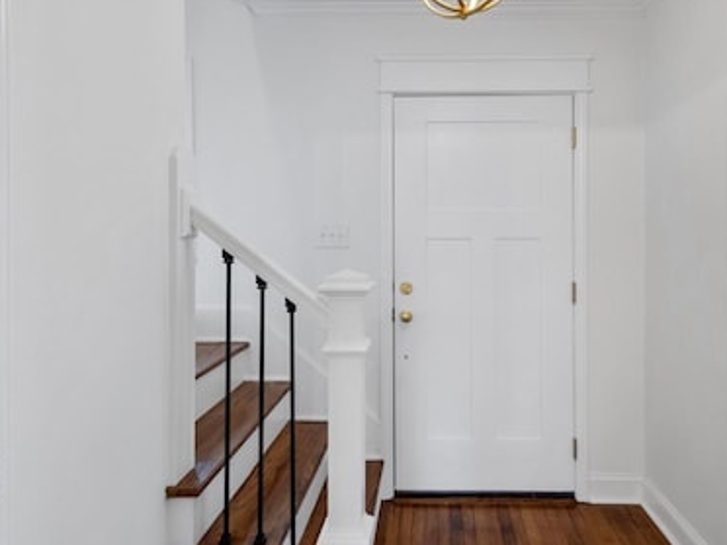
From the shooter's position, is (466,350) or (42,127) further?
(466,350)

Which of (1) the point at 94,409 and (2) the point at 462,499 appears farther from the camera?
(2) the point at 462,499

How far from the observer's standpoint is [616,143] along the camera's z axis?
301 cm

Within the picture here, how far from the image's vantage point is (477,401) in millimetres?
3133

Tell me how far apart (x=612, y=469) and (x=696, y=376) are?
88 cm

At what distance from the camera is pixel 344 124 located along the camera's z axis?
312cm

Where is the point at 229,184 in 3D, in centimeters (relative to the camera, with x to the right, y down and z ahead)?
(-67, -45, 318)

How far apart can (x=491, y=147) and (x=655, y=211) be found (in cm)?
85

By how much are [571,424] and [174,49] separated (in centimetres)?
249

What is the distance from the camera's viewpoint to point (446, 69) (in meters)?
3.04

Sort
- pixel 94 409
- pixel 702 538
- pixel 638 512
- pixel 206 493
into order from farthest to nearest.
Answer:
pixel 638 512
pixel 702 538
pixel 206 493
pixel 94 409

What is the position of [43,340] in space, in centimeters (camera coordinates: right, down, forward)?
(-63, 13, 130)

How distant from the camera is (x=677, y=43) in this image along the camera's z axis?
2.55 metres

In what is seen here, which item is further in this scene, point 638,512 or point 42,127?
point 638,512

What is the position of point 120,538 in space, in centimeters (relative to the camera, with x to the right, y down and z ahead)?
(-59, 64, 161)

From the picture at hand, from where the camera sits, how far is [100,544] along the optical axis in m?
1.52

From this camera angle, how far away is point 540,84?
299 centimetres

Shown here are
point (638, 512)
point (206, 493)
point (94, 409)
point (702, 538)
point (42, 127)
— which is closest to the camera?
point (42, 127)

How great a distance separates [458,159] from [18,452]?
2347mm

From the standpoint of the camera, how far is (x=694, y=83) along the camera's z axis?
238cm

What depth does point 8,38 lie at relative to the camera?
1.16 metres

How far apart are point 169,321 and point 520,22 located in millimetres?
2251

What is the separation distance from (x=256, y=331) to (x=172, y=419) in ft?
4.41
